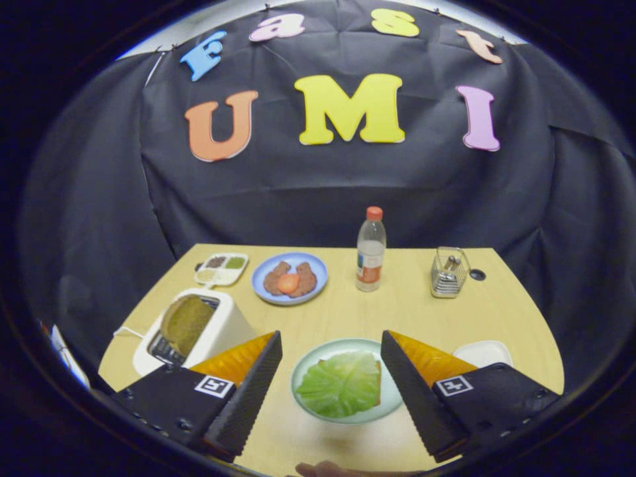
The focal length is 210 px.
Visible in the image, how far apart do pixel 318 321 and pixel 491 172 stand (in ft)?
2.814

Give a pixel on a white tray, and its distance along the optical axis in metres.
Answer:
(483, 352), 0.263 metres

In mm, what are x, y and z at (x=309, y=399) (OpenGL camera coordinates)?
(-20, -286, -237)

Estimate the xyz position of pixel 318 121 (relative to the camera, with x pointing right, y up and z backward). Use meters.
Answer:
(-0.007, 0.449, -0.613)

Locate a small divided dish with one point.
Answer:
(222,268)

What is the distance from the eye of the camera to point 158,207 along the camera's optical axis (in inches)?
30.58

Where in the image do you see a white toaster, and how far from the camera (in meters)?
(222, 328), 0.245 meters

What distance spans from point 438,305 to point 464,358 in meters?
0.181

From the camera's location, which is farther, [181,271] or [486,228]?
[486,228]

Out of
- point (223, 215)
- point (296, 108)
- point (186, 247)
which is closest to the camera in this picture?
point (296, 108)

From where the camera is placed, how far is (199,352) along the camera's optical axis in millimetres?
195

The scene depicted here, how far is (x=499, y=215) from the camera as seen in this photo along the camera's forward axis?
2.163 feet

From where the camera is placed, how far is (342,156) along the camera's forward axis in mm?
669

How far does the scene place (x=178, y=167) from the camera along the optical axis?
0.705 metres

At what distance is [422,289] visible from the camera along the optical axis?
0.490 meters

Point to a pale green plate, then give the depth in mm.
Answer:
(391,397), 230 mm

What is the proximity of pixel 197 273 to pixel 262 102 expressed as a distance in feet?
2.286

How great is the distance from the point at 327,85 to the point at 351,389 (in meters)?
0.908

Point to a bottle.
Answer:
[371, 250]

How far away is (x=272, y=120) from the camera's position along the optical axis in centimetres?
62.3

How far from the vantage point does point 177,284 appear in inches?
22.00

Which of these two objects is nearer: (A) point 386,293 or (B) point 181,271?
(A) point 386,293

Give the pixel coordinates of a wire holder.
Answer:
(448, 271)
